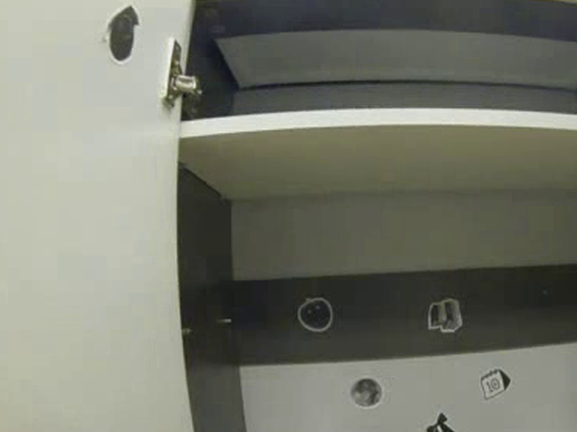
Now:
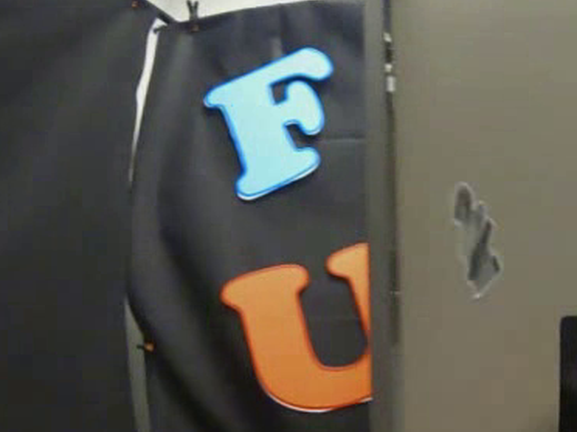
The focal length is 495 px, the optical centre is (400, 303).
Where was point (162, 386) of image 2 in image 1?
hidden
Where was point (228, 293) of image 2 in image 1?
hidden
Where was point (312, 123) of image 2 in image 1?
hidden
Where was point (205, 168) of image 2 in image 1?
hidden
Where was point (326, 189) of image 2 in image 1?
hidden
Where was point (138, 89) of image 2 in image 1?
hidden
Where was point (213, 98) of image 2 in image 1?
hidden
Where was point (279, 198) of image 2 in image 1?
hidden
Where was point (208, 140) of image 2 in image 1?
hidden
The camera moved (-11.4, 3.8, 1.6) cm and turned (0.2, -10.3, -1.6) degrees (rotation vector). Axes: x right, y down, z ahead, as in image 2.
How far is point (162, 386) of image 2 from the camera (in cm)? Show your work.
Same point in image 1: hidden, so can't triangulate
Estimated depth ≈ 92.4 cm
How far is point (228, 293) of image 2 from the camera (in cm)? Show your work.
Same point in image 1: hidden, so can't triangulate
Estimated depth ≈ 91.2 cm
